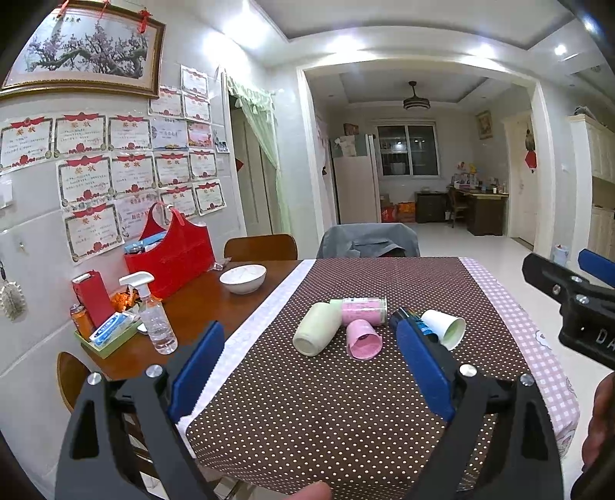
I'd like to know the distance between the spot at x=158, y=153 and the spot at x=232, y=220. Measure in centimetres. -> 78.0
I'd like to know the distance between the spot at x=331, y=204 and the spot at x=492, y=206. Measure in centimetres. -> 276.5
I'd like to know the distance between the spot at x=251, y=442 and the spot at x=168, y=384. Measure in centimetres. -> 31.0
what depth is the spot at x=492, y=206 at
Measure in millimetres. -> 2998
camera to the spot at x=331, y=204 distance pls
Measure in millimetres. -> 3533
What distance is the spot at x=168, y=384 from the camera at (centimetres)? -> 6.5
